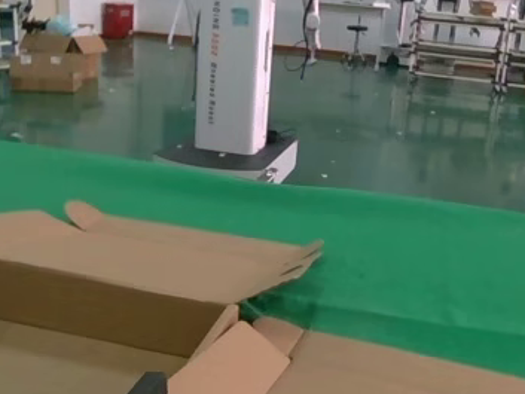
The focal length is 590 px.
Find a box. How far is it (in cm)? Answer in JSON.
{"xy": [51, 64], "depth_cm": 477.6}
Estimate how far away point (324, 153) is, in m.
3.687
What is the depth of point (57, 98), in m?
4.568
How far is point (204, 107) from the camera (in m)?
2.586
